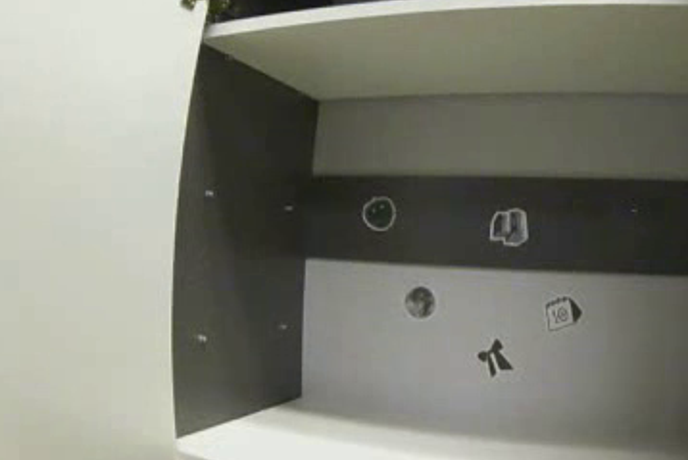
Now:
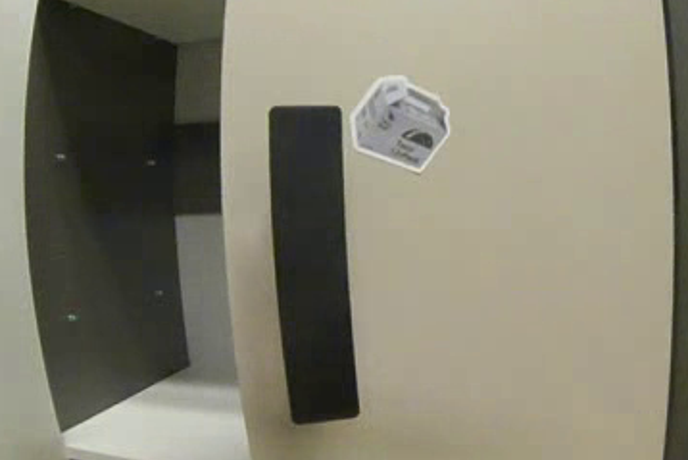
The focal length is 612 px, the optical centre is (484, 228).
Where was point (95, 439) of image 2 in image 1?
[205, 448]
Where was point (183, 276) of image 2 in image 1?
[306, 313]
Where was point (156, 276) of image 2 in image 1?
[282, 311]
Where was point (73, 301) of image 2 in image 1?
[204, 323]
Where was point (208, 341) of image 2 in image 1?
[321, 374]
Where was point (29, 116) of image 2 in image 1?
[183, 153]
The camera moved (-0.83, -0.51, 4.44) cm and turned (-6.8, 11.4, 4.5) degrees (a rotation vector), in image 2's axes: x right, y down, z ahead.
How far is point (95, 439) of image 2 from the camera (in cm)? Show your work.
In image 1: (205, 448)
Lens distortion: too large to triangulate
Depth: about 43.1 cm
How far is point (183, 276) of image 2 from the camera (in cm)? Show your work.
In image 1: (306, 313)
Lens distortion: too large to triangulate
Depth: about 65.0 cm
